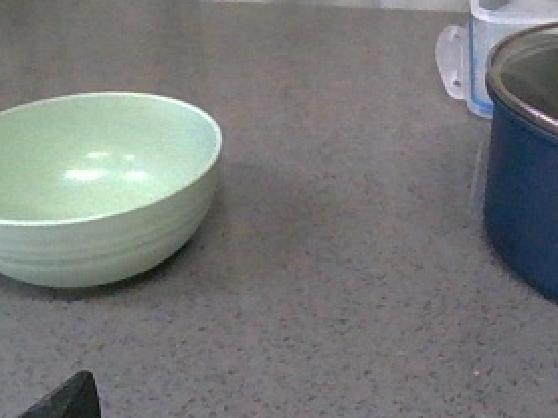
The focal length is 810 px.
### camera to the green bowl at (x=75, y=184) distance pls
0.452 meters.

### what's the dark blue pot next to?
it's next to a clear plastic container with a blue seal.

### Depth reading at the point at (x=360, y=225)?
0.434 meters.

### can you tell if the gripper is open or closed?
no, not enough of it shows

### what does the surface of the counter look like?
it's grey with little dark speckles all over.

